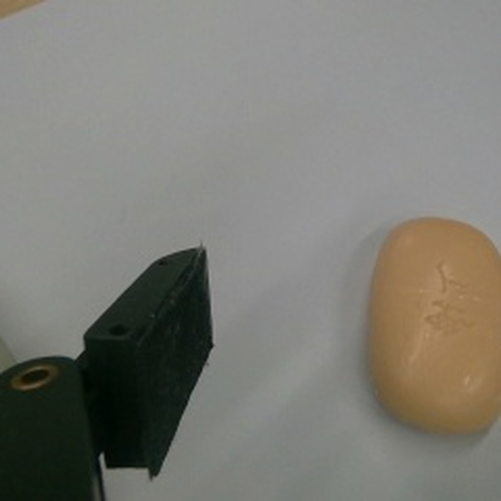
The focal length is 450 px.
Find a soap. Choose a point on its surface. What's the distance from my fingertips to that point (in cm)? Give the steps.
Where the fingertips would meet: at (349, 280), depth ≈ 11.4 cm
Soap: at (439, 322), depth ≈ 16.9 cm
Ahead = object depth - fingertip depth = 16.9 - 11.4 = 5.5 cm
Right of the fingertips ≈ 3.8 cm
Down from the fingertips ≈ 1.9 cm
Distance = sqrt(ahead^2 + right^2 + down^2) = sqrt(5.5^2 + 3.8^2 + 1.9^2) = 6.9 cm
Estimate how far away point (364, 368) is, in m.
0.186
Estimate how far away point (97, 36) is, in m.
0.293
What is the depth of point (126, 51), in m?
0.285
